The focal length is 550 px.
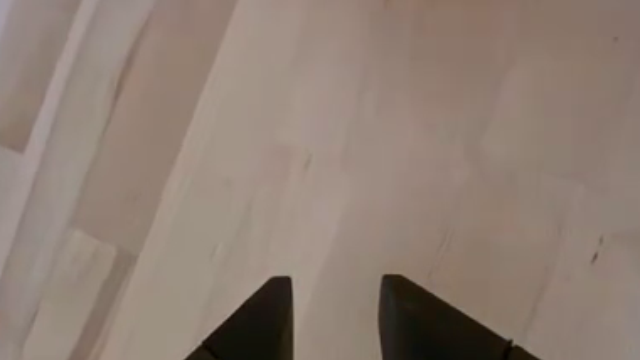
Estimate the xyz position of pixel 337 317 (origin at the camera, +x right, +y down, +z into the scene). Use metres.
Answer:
(0.008, 0.065, 0.256)

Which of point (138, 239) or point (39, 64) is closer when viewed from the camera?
point (138, 239)

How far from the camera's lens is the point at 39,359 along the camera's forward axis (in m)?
0.28

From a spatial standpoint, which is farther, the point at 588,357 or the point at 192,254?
the point at 192,254

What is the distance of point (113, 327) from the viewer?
278 mm

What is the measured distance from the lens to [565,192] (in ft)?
0.80

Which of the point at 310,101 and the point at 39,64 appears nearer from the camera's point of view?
the point at 310,101

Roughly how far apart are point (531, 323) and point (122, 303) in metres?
0.20

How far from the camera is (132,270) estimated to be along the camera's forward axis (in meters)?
0.28

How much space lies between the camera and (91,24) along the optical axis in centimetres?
30.6

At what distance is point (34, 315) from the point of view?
288mm

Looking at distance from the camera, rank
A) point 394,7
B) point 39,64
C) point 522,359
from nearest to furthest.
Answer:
point 522,359, point 394,7, point 39,64

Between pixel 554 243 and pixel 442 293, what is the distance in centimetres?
5.3

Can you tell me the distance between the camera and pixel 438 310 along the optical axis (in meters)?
0.09

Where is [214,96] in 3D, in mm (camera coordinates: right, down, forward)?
(-55, -43, 284)

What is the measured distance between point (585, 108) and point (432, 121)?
0.07 meters

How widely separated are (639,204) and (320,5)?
6.72 inches

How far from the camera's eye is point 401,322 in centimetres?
8.6

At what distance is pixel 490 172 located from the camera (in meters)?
0.25

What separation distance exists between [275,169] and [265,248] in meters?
0.04

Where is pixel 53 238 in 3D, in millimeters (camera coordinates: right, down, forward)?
(-150, 32, 293)

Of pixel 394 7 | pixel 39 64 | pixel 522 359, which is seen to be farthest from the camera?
pixel 39 64

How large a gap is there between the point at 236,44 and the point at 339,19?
5.4 cm
